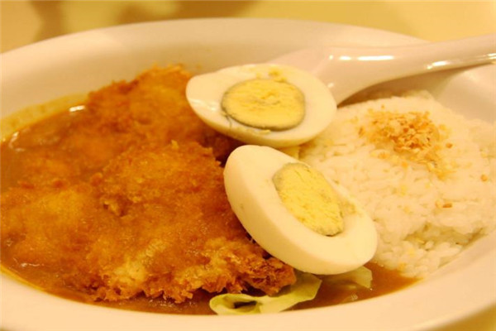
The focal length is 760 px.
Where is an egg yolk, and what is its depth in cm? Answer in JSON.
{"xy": [264, 103], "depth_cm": 28.0}
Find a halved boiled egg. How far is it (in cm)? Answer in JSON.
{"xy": [298, 211], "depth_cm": 23.6}
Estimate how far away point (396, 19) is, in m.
0.391
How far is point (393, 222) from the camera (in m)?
0.259
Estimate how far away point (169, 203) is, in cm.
25.2
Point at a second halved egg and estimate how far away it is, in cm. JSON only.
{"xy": [262, 103], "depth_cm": 28.0}
